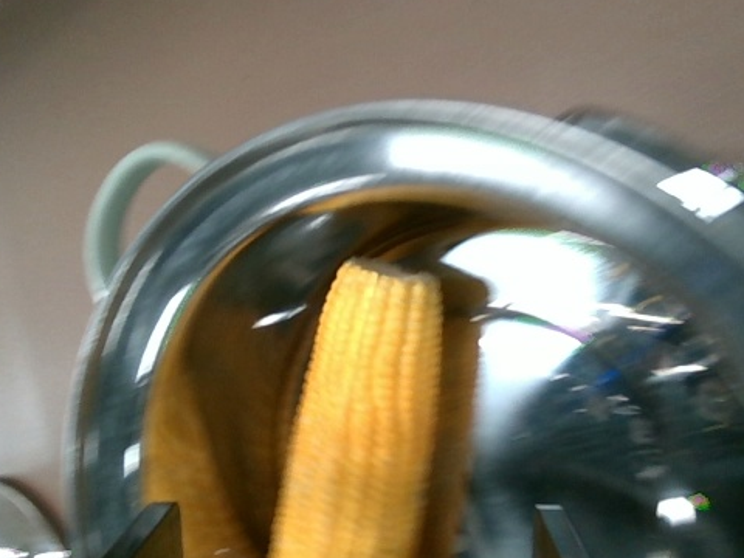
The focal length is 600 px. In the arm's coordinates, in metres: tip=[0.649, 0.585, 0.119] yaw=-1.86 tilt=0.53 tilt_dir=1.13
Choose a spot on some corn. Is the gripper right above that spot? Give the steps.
Corn: at (360, 458)
Going straight down, the gripper lands at: (479, 446)
Offset right in the image ≈ -0.020 m
Offset up in the image ≈ 0.007 m
Image right, in the arm's axes = (cos(yaw), sin(yaw)) = (cos(-1.86), sin(-1.86)) = (-0.285, -0.958)
Image up, in the arm's axes = (-sin(yaw), cos(yaw)) = (0.958, -0.285)
Move = offset right × image right + offset up × image up = -0.020 × (-0.285, -0.958) + 0.007 × (0.958, -0.285) = (0.012, 0.017) m
Goal = tip + move = (0.649, 0.585) + (0.012, 0.017) = (0.661, 0.602) m
Distance to move = √(0.012² + 0.017²) = 0.021 m
Lined up (within 0.02 m)? 0.021 ≥ 0.02, so no
